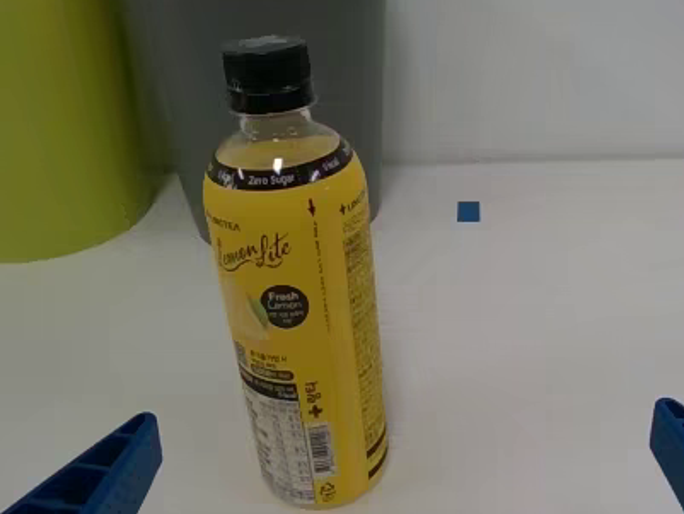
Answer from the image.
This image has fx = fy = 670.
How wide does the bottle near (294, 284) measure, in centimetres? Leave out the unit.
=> 5.9
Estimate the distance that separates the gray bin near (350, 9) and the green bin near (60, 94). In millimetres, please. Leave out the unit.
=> 219
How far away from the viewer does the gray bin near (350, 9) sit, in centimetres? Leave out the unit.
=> 44.5
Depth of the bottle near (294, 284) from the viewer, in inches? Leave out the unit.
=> 9.7
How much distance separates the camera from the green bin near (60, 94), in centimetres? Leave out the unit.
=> 47.7
